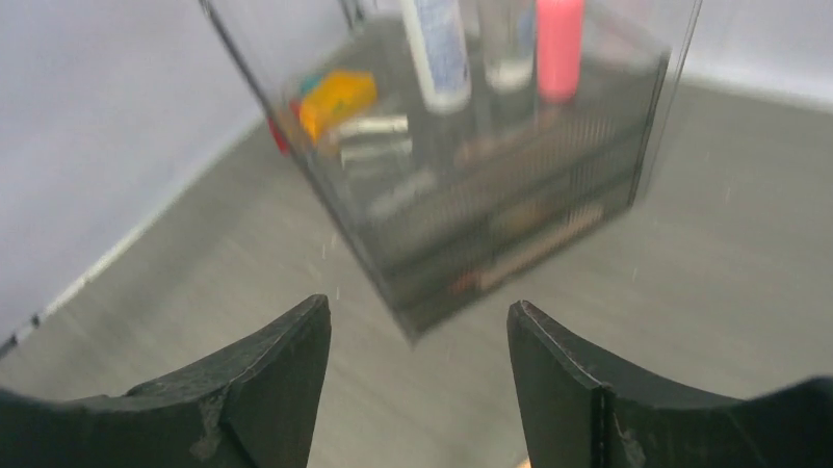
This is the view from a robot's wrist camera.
Does the white bottle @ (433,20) lie closer than 40cm to the tips of the claw? Format: JSON -> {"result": true}
